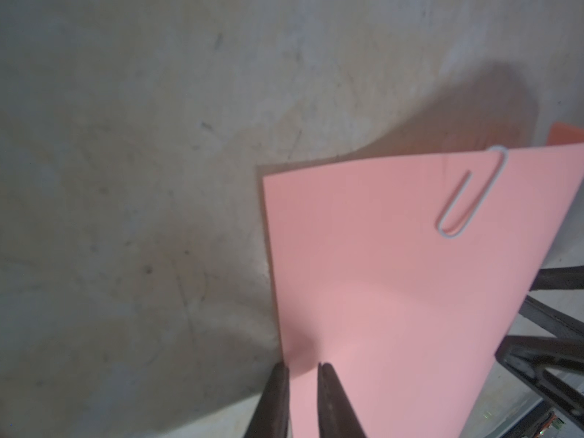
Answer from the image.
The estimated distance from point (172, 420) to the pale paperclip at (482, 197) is 5 inches.
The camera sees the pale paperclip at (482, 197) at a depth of 4 inches.
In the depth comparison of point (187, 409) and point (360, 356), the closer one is point (187, 409).
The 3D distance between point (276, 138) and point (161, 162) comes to 1 inch.
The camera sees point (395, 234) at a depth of 3 inches.
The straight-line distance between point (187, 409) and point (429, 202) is 4 inches.
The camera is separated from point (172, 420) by 3 inches.
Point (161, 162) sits 2 inches from the camera.
